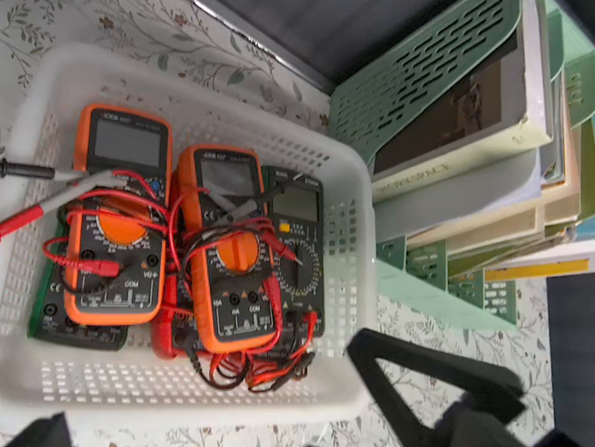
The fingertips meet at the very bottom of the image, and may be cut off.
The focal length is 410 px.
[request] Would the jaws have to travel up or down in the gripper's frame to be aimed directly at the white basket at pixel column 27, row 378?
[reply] Down.
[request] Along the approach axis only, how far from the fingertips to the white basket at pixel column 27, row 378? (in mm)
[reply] 148 mm.
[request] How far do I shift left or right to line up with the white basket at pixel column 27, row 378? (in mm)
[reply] 164 mm left.
